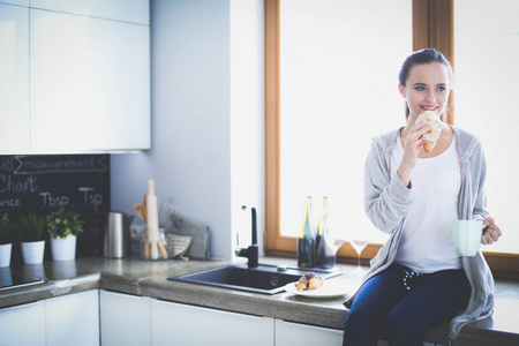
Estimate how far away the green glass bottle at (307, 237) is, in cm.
261.7
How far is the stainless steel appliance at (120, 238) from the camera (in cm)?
296.3
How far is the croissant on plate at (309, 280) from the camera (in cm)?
211.2
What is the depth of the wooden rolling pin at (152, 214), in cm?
286.0
